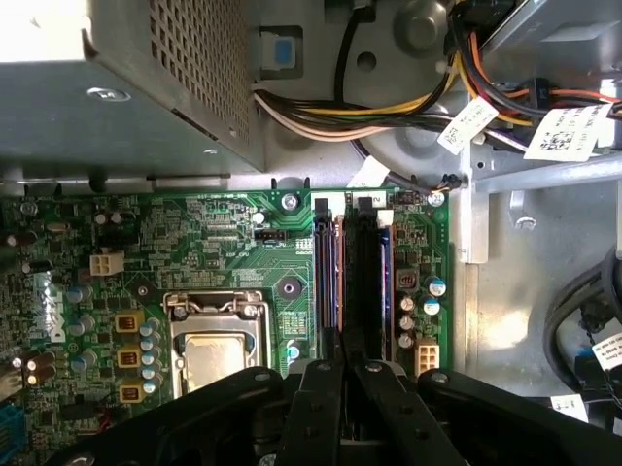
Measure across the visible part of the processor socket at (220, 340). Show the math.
Physical span ≈ 5.0 cm
Endpoints: (171, 345), (270, 335)
Span in pixels = sqrt((270 - 171)^2 + (345 - 335)^2) = 100 px
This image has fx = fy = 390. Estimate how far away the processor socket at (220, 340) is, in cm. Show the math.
Distance from the camera = focal length * physical span / span in pixels = 390 * 5.0 / 100 = 19.5 cm
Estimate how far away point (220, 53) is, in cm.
11.4
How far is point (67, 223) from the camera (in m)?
0.194
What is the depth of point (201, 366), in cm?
19.2
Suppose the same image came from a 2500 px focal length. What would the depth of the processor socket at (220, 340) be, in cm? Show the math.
Distance from the camera = focal length * physical span / span in pixels = 2500 * 5.0 / 100 = 125.0 cm
